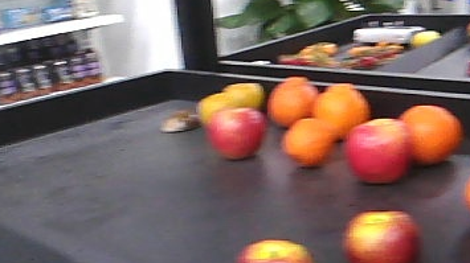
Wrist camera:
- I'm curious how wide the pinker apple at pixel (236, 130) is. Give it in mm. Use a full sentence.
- For the pinker apple at pixel (236, 130), the width is 95 mm.
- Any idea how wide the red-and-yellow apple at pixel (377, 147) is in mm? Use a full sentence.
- Edge to edge, the red-and-yellow apple at pixel (377, 147) spans 92 mm.
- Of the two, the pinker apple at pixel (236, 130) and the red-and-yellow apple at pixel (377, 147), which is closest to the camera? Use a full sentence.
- The pinker apple at pixel (236, 130) and the red-and-yellow apple at pixel (377, 147) differ in depth, and the closer of them is the red-and-yellow apple.
